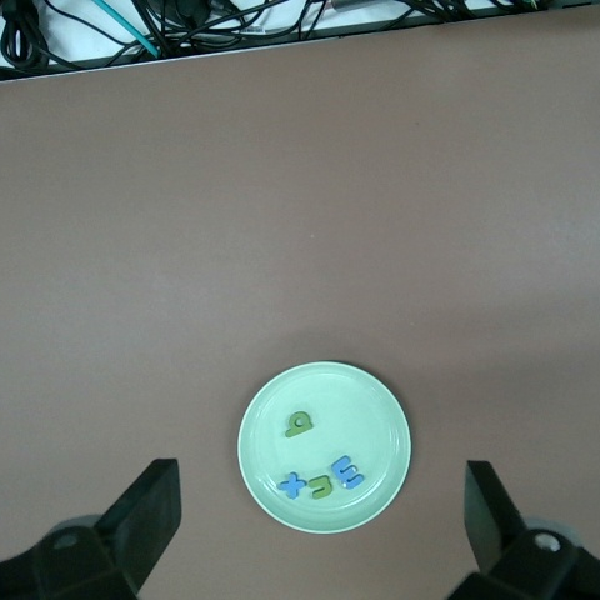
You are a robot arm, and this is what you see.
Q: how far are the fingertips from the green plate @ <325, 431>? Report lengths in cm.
42.9
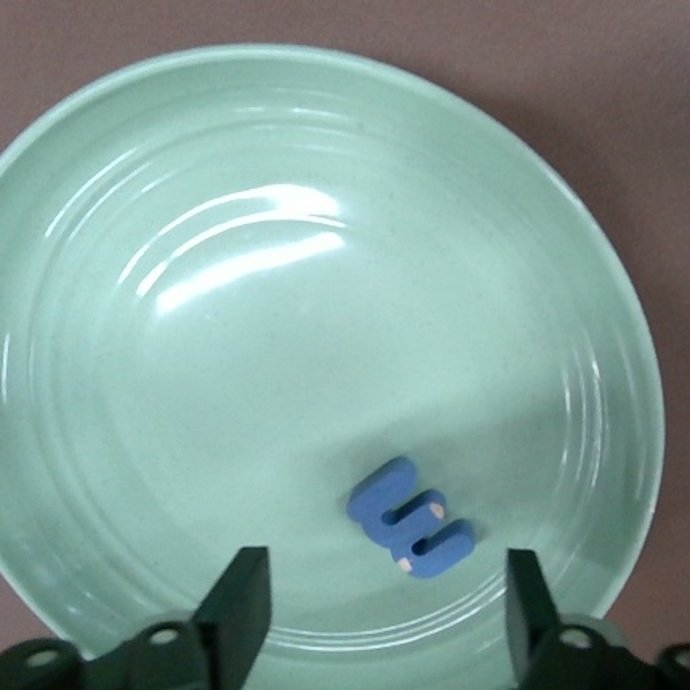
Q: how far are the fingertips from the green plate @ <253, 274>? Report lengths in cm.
9.7
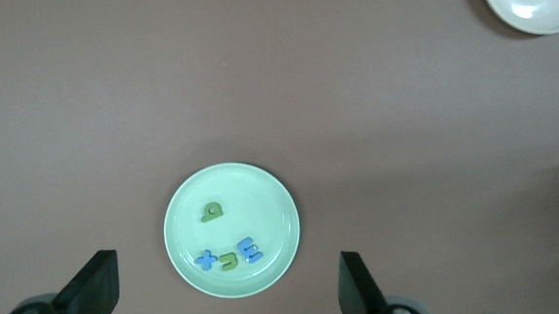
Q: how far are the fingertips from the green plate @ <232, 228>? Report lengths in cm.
42.1
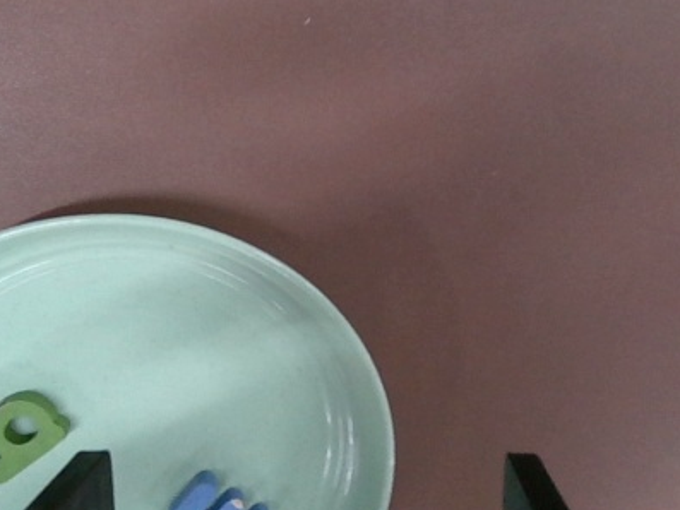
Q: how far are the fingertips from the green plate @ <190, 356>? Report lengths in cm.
10.3
